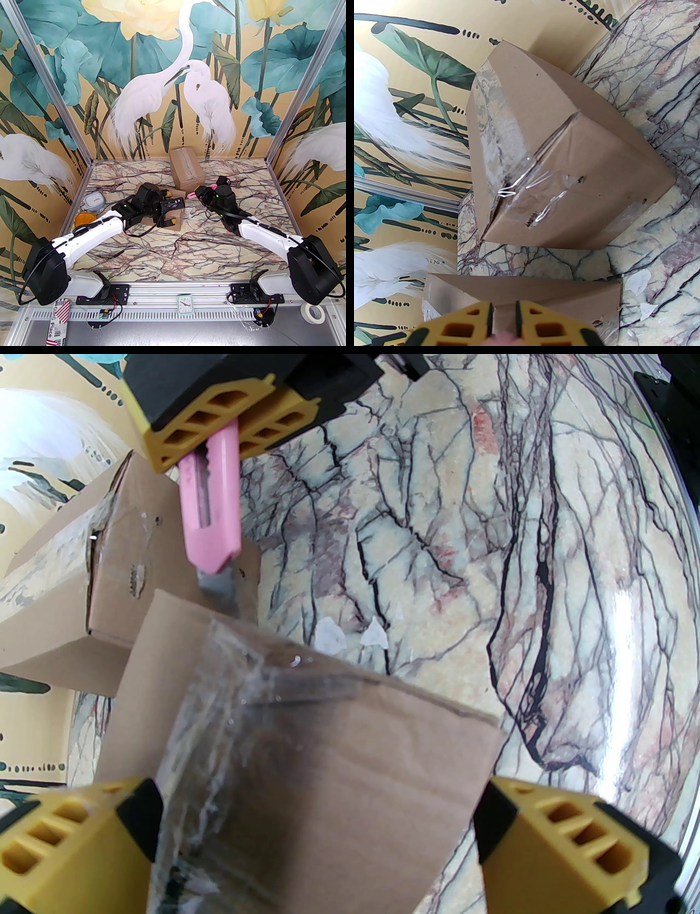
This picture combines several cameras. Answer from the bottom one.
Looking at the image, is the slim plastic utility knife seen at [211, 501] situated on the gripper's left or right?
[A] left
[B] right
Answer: A
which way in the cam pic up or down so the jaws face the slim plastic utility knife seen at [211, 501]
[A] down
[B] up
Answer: B
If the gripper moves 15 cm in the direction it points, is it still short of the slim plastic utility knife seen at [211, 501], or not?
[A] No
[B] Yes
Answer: A
